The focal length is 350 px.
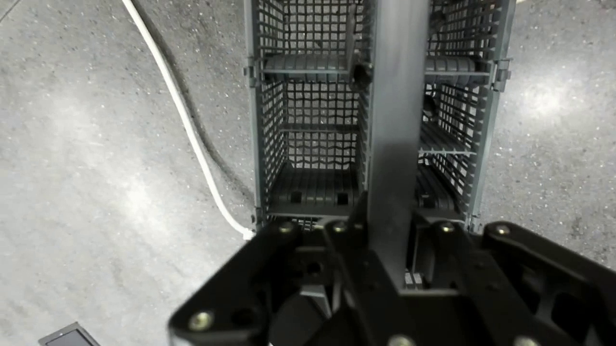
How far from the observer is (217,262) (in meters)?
0.580

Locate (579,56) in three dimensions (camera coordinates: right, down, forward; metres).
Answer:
(0.292, -0.127, 0.385)

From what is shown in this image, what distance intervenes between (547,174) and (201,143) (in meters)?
0.456

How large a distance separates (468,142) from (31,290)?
0.865m

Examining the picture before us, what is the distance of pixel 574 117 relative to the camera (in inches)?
16.04

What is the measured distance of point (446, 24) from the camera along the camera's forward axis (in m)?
0.282

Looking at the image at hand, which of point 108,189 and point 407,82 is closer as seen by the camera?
point 407,82

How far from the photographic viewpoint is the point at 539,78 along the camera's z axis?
40.0 cm

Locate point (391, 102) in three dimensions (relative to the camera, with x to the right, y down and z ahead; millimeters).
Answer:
(27, -24, 118)

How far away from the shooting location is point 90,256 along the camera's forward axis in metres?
0.639

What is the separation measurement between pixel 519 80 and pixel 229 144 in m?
0.372

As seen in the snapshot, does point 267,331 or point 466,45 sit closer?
point 267,331

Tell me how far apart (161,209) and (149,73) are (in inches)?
8.32

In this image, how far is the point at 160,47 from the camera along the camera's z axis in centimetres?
47.1

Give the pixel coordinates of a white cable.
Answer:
(182, 108)

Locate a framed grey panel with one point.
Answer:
(72, 339)

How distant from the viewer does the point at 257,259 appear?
106mm

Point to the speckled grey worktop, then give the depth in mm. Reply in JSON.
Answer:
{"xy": [87, 192], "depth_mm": 585}

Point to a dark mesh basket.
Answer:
(258,124)

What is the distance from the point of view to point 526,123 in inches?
16.49

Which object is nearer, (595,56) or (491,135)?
(491,135)
